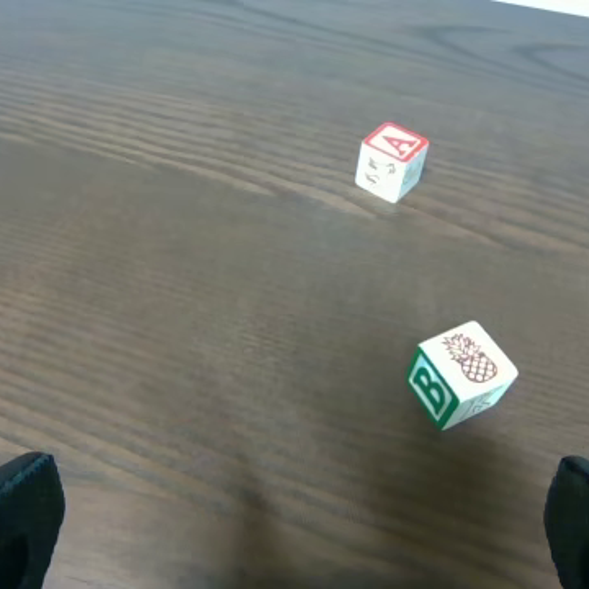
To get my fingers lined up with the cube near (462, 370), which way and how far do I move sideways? Right: 2.6 in
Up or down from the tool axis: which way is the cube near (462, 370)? Down
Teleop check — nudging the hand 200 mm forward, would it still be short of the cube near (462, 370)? No
